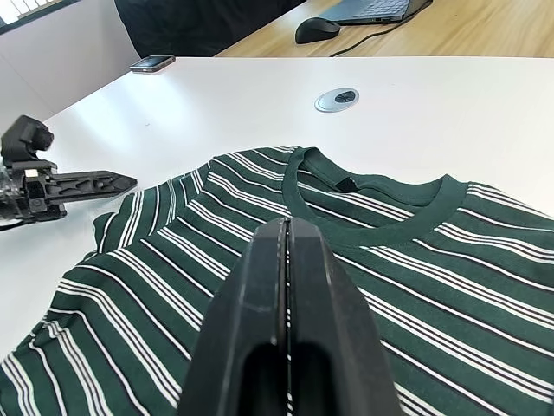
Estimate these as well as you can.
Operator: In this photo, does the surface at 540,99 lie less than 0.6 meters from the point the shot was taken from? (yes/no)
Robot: Yes.
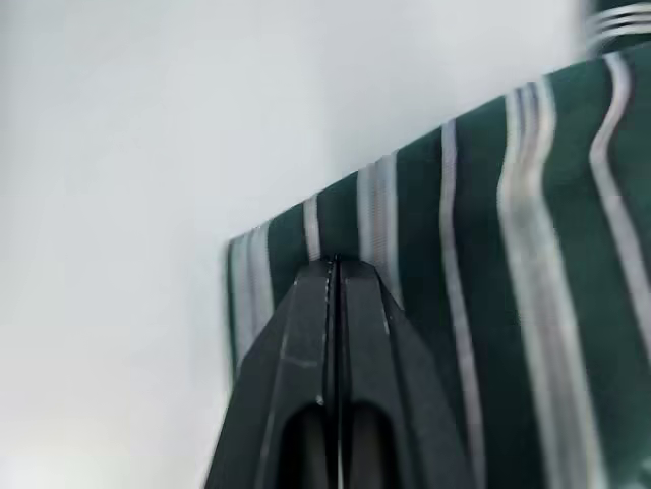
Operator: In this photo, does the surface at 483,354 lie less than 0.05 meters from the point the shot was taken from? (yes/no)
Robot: No.
